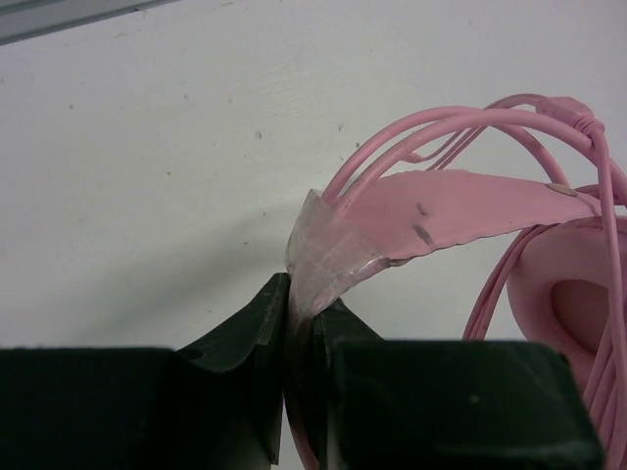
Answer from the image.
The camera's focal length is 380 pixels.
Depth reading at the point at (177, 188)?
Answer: approximately 376 millimeters
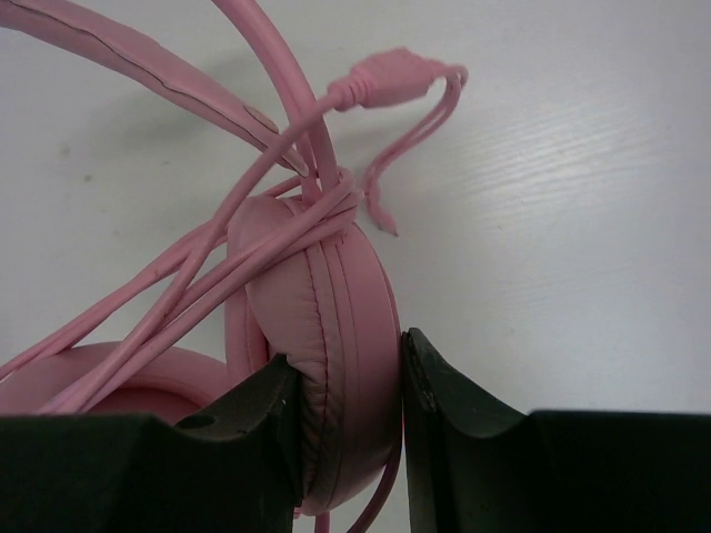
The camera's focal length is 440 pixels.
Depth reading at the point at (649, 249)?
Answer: approximately 275 millimeters
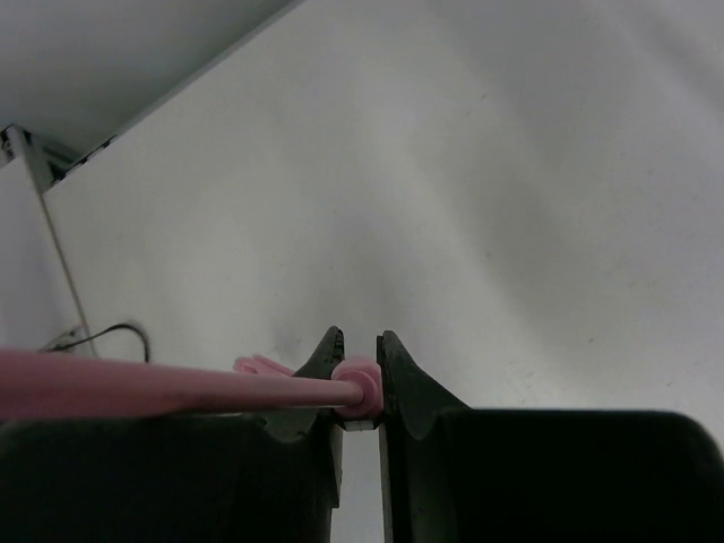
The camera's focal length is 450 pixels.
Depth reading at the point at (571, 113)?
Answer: approximately 306 millimeters
